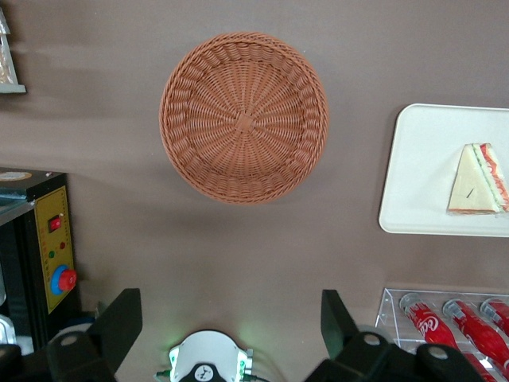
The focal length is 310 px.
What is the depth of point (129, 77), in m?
0.559
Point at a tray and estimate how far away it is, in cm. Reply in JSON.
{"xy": [432, 134], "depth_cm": 60.1}
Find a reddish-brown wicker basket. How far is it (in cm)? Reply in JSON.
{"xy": [244, 111], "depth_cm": 56.5}
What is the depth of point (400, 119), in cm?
58.8
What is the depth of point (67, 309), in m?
0.651
